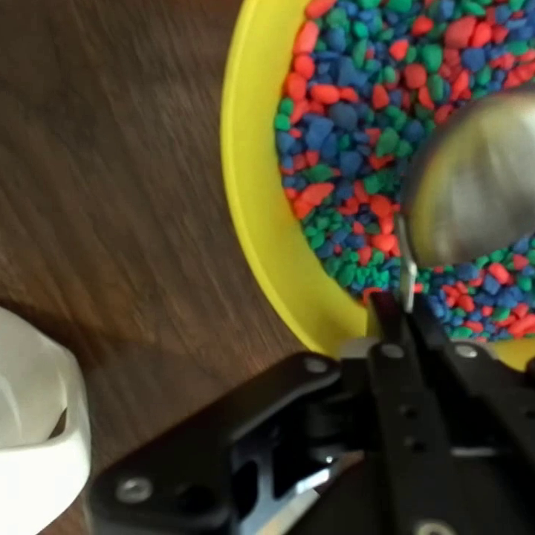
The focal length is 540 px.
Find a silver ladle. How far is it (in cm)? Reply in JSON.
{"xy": [519, 174], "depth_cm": 12.8}
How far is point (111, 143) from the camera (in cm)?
21.0
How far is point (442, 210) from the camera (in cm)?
13.6
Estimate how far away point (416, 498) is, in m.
0.074
